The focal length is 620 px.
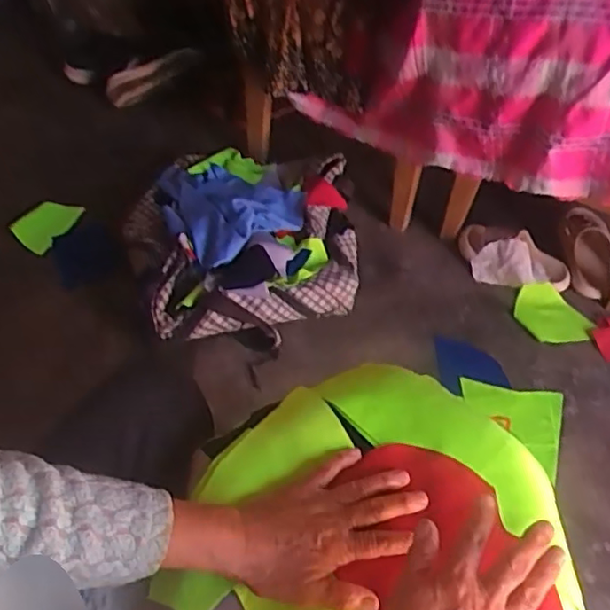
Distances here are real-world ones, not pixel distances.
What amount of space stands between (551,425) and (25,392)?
91.4 cm

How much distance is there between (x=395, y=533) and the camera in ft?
1.688

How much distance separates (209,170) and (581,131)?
0.731m

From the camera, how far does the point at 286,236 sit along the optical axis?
119.3 centimetres

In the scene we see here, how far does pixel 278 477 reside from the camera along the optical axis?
54.2 centimetres

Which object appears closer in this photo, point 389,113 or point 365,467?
point 365,467

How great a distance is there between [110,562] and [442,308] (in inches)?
34.06

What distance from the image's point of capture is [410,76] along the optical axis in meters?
0.923

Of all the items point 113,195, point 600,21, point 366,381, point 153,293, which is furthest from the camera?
point 113,195

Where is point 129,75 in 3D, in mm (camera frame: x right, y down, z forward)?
(-355, -462, 1254)

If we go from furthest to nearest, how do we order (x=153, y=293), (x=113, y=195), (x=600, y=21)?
1. (x=113, y=195)
2. (x=153, y=293)
3. (x=600, y=21)

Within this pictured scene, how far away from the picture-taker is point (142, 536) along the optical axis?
0.437 metres

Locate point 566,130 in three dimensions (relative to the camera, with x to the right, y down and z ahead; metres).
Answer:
(0.365, -0.242, 0.865)

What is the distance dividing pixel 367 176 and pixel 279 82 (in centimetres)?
34.2

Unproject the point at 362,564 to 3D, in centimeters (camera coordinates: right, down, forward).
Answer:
(4.6, 21.0, 50.4)

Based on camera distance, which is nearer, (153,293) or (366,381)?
(366,381)

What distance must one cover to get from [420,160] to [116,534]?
78.6 centimetres

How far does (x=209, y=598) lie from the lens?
48.0 cm

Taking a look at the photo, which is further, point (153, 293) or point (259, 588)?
point (153, 293)

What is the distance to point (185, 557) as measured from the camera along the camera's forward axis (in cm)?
46.1

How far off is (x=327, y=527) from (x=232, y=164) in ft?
3.143

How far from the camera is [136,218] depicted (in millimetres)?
1249

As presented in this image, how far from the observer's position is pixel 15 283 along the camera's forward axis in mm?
1211
